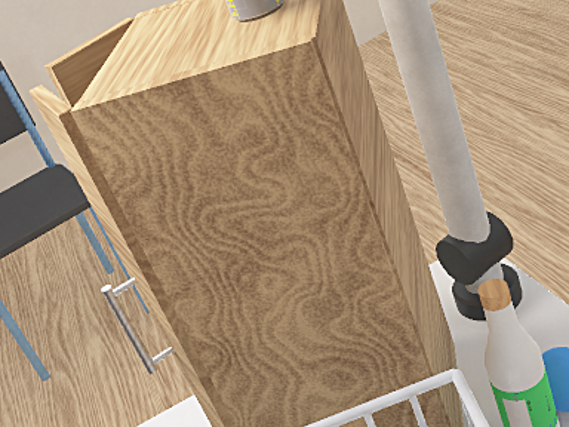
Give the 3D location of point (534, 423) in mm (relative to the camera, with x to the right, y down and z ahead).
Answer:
(266, 224, 912)

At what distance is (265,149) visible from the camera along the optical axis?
75.0 centimetres

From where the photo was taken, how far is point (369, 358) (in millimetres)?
868

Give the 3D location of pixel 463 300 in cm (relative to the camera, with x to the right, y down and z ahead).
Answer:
(24.4, 11.8, 117.0)

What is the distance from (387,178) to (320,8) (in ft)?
0.730

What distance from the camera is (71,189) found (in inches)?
108.05

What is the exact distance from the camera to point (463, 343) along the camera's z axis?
45.30 inches

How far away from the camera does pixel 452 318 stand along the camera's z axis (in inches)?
47.25

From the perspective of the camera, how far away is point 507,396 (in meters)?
0.900

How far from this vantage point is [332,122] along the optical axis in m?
0.731

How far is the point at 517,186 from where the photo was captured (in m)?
2.736

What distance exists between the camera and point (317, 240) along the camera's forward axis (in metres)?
0.797

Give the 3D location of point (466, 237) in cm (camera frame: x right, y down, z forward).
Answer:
(23.7, 3.2, 111.9)
